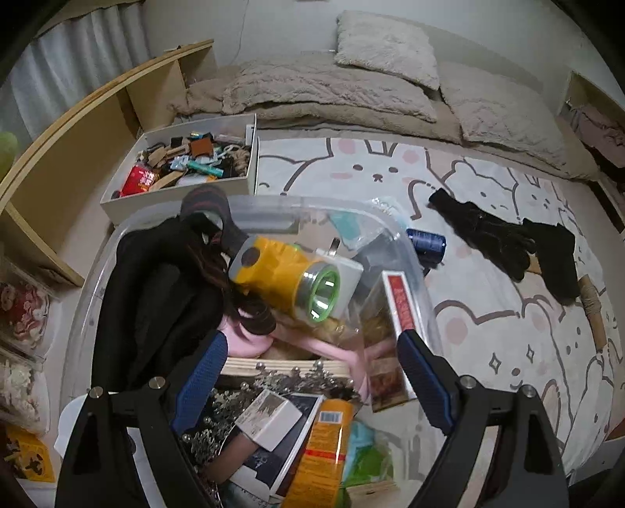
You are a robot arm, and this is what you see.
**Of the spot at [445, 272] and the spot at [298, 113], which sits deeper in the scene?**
The spot at [298, 113].

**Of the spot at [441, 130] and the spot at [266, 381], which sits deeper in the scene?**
The spot at [441, 130].

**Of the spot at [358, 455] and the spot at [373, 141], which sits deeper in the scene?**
The spot at [373, 141].

